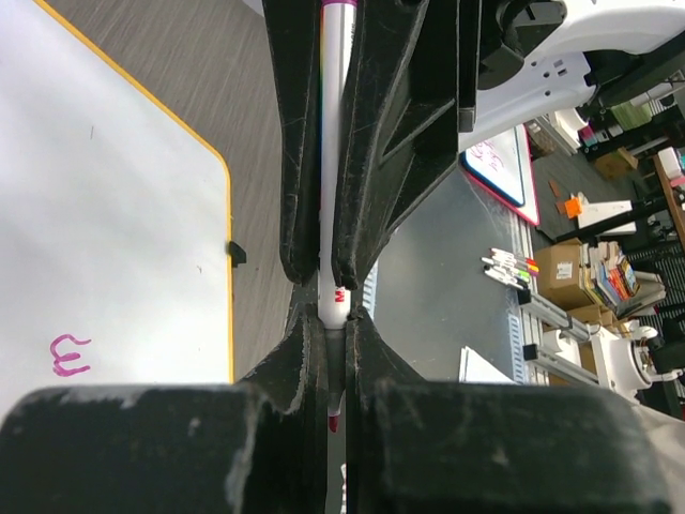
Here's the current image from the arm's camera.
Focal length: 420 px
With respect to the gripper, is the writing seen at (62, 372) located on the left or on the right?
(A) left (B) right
A
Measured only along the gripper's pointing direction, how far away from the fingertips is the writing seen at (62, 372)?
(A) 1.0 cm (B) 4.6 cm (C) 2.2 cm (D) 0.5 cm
C
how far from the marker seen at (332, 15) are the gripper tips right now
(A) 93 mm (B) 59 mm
A
